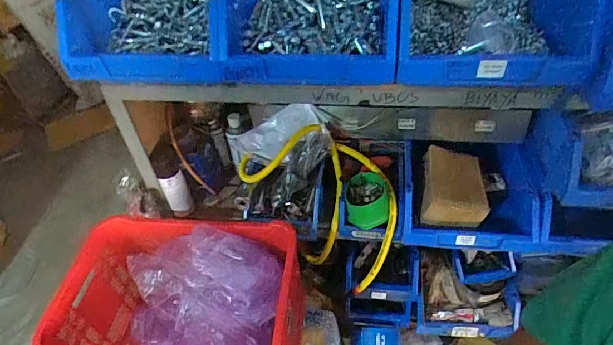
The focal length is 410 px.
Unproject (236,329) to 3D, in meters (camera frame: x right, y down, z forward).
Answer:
(-0.159, 0.355, 0.916)

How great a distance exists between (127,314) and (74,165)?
3.577 ft

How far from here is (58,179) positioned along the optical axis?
6.139ft

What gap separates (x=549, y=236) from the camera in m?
0.911

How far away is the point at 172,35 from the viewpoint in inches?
31.72

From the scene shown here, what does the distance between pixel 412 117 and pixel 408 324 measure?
68.5 centimetres

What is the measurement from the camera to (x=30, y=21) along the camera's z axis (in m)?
2.074

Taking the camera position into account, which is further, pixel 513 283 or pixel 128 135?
pixel 513 283

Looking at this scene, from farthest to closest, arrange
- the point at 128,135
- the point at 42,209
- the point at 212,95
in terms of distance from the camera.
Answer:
the point at 42,209 → the point at 128,135 → the point at 212,95

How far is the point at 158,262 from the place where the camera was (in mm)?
970

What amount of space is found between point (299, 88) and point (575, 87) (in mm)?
484

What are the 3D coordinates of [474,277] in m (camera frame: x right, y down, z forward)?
(0.481, 0.301, 1.179)

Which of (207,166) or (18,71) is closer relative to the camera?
(207,166)

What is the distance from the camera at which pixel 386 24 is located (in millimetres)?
747

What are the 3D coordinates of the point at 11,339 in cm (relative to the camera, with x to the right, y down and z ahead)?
(-105.3, 59.7, 143.3)

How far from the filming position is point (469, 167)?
1.046 meters

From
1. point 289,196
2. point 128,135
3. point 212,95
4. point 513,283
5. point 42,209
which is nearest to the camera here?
point 212,95

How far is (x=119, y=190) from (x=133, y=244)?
20.2cm

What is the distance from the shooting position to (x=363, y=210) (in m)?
0.967

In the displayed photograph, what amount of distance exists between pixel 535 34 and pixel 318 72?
427mm

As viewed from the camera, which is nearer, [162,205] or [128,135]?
[128,135]

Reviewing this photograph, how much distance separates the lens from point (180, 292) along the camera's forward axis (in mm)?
909

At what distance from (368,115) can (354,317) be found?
63.9 cm
